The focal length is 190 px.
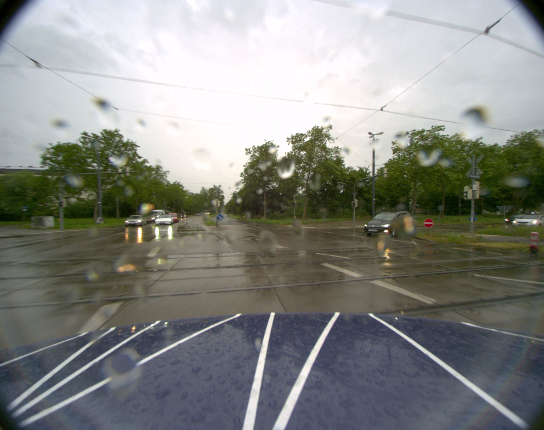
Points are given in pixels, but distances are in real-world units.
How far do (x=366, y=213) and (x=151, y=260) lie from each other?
33.9m

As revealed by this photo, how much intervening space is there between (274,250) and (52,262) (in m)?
7.88

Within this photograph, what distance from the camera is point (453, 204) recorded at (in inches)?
1742

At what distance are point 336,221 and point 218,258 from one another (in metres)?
23.8

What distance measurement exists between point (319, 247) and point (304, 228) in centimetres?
1247

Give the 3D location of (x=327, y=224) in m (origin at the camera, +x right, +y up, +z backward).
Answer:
(7.79, -1.05, -27.35)

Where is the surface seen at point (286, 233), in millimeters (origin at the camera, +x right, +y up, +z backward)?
(1081, -1371, -15868)

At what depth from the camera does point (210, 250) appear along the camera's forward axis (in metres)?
8.40

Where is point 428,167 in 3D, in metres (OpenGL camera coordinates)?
(19.94, 6.44, -24.59)

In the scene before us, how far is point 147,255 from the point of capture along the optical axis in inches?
299

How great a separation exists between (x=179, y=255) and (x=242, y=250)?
2498 millimetres

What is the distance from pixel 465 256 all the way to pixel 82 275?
13034mm

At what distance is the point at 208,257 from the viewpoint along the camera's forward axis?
24.2 ft

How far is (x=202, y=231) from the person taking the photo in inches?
636

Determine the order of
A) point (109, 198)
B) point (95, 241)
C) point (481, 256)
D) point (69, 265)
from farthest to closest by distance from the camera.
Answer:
point (109, 198)
point (95, 241)
point (481, 256)
point (69, 265)

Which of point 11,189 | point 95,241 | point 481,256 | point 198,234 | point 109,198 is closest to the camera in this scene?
point 481,256

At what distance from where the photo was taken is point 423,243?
10.6m

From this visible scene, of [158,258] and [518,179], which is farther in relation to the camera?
[518,179]

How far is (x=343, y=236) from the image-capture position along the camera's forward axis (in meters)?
14.4

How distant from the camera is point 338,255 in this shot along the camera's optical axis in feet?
25.3

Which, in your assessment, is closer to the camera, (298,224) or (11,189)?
(298,224)

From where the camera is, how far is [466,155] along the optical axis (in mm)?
24702

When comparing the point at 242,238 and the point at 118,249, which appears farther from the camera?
the point at 242,238
